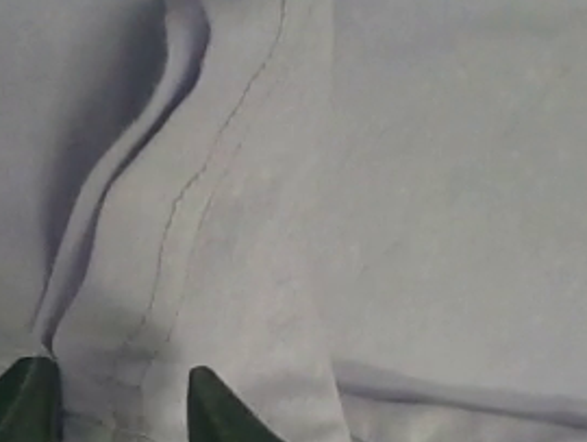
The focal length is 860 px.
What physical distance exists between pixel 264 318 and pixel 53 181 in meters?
0.051

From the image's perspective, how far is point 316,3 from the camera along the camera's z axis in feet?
0.514

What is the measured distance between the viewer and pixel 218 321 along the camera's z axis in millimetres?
166

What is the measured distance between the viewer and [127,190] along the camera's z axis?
0.154 meters

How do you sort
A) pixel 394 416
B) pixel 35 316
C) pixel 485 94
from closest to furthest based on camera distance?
pixel 35 316, pixel 485 94, pixel 394 416

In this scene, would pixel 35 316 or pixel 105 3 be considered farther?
pixel 35 316

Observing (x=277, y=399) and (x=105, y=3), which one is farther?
(x=277, y=399)

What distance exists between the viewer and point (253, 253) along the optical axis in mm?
169

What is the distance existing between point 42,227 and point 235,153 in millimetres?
39

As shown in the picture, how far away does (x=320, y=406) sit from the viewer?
0.629 feet

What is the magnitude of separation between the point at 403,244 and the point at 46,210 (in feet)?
0.271

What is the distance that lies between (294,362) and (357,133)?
0.049 metres

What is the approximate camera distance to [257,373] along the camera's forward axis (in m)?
0.176

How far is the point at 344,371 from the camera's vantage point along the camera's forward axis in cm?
20.9

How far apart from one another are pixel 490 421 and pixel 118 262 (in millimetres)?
125

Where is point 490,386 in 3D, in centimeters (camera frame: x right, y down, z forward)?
(5.0, 4.3, 23.3)

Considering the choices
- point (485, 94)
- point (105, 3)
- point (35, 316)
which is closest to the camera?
point (105, 3)

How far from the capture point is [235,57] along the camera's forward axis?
151 millimetres

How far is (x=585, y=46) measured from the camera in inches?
7.76

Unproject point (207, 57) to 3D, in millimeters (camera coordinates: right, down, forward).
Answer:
(-15, -28, 149)

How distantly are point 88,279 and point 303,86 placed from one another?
53mm

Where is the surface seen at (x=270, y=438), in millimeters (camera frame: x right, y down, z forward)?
(-3, 27, 107)

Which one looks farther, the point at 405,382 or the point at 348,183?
the point at 405,382
